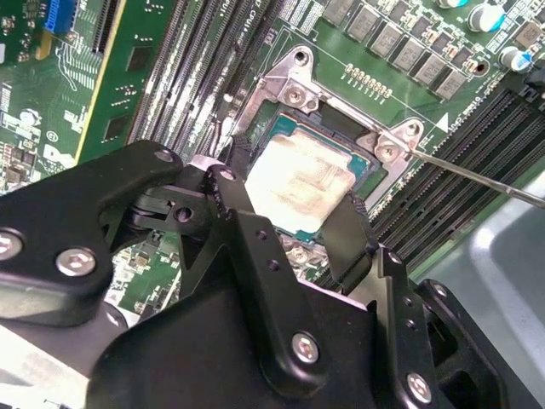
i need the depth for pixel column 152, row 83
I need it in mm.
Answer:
137 millimetres
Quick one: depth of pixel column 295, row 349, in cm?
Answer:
6.1 centimetres
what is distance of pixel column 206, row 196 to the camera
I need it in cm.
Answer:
10.8 centimetres
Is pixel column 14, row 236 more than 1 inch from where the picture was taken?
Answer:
Yep
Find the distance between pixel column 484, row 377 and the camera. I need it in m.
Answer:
0.086 metres
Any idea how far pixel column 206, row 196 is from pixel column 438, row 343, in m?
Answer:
0.083 metres
